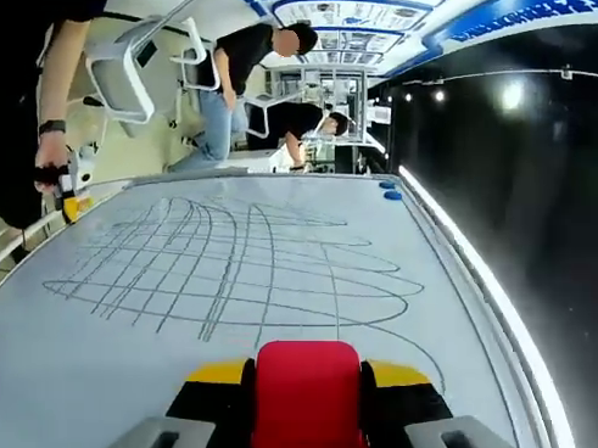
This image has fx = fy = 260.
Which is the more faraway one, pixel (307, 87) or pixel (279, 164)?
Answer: pixel (307, 87)
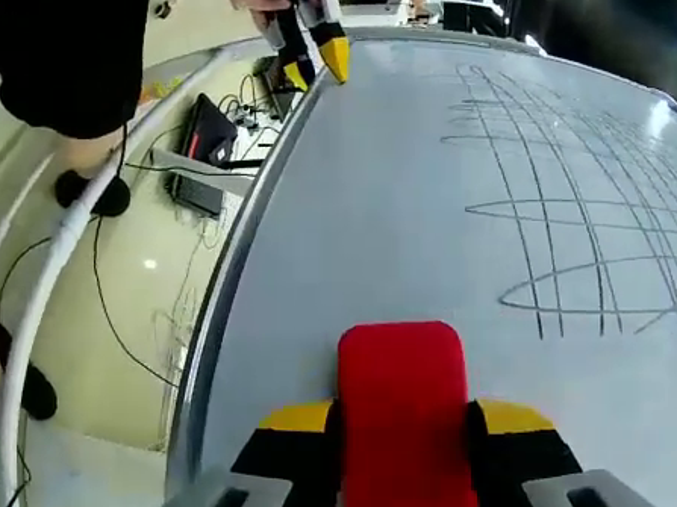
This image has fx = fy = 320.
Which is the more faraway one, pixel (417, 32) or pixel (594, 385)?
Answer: pixel (417, 32)
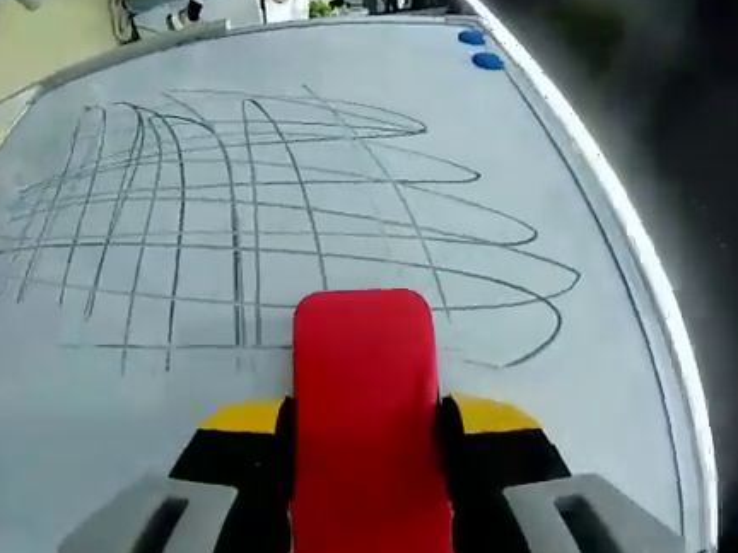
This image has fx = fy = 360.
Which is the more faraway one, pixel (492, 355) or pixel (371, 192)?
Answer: pixel (371, 192)
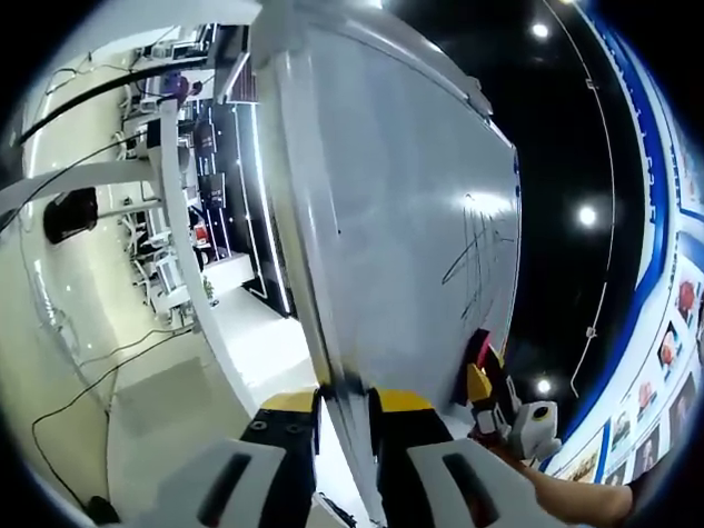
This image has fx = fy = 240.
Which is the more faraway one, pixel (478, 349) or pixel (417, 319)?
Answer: pixel (478, 349)
